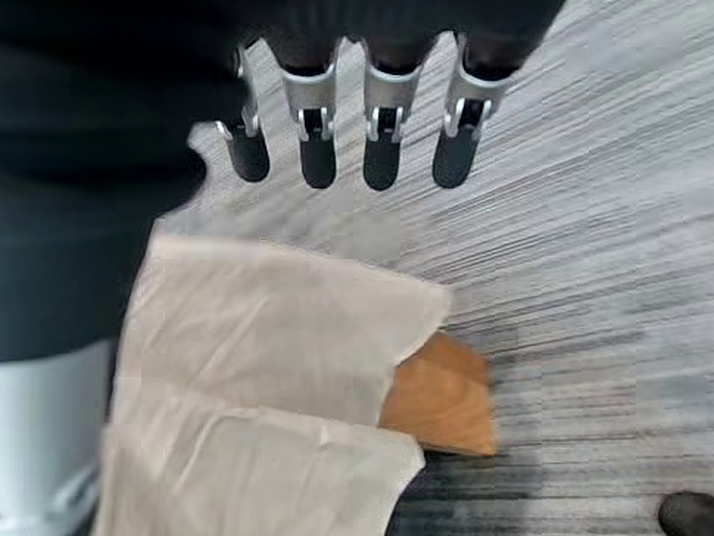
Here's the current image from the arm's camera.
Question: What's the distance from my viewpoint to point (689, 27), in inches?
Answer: about 25 inches

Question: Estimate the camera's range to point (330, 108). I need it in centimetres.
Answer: about 15 centimetres

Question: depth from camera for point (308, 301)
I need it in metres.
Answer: about 0.37 metres

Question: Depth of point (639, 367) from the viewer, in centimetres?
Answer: about 57 centimetres

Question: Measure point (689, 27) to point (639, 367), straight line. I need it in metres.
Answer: about 0.46 metres

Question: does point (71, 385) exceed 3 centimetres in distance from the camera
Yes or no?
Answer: yes

